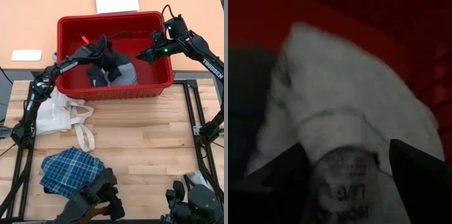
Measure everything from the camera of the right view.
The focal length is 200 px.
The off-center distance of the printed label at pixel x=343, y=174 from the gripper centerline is 0.6 cm left.
